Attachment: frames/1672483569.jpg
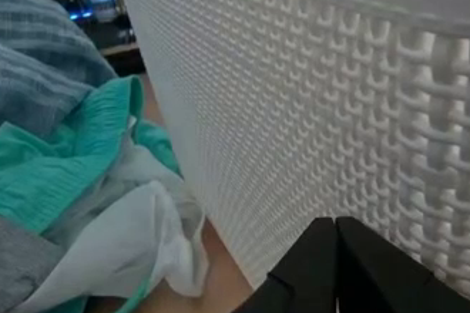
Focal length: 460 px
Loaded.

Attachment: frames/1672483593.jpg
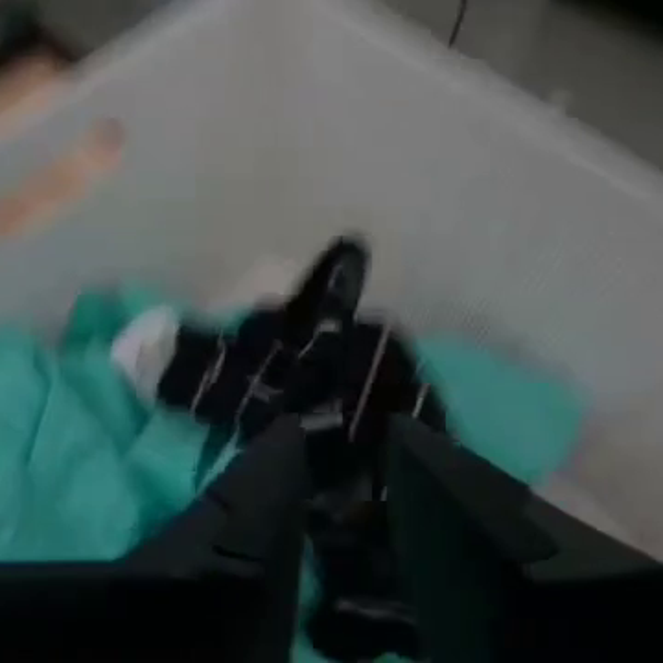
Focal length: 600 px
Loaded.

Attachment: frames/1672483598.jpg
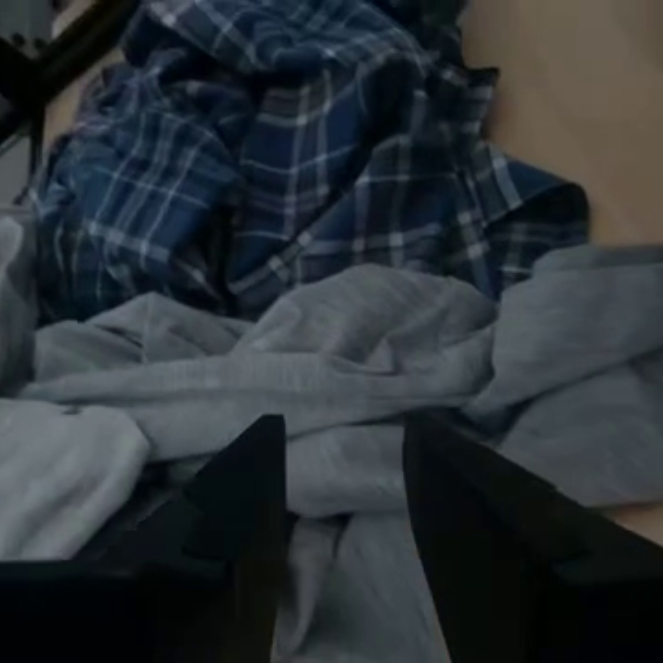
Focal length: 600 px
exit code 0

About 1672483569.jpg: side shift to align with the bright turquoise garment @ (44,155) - 7 inches to the left.
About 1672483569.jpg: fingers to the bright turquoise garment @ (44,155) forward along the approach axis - 8 inches.
